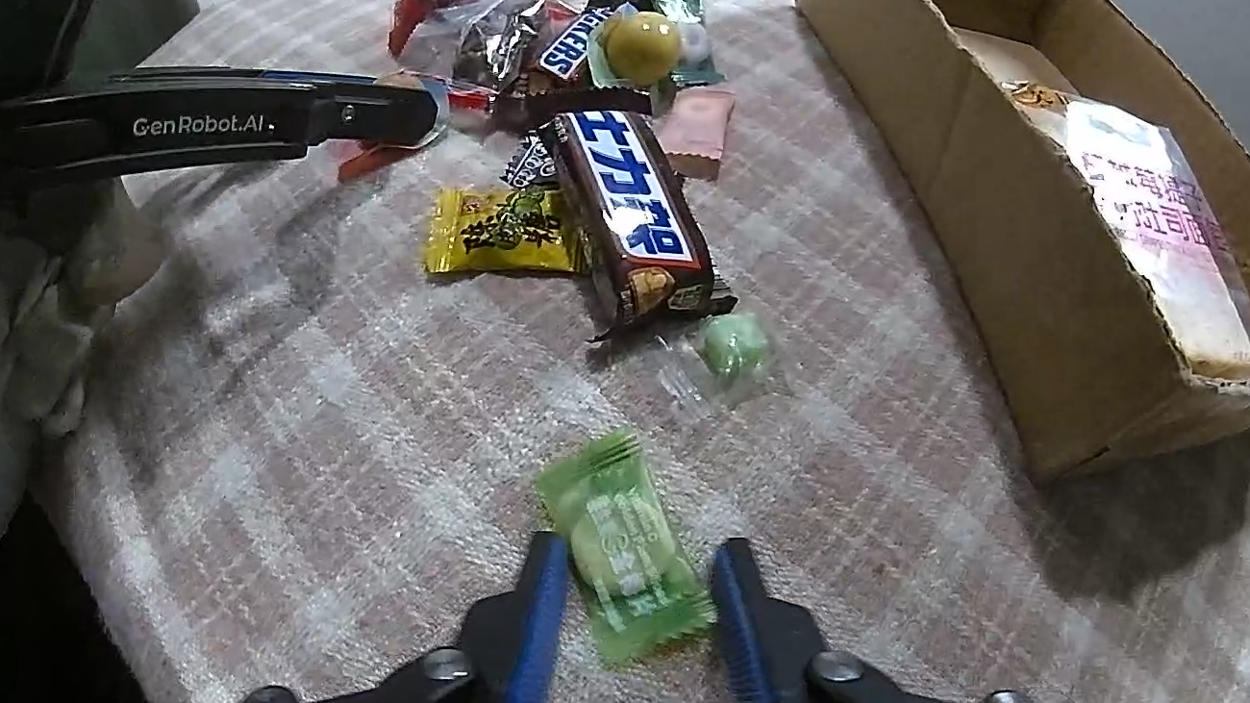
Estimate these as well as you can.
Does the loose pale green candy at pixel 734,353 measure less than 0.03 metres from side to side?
yes
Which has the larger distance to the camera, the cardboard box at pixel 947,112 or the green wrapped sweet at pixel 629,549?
That would be the cardboard box.
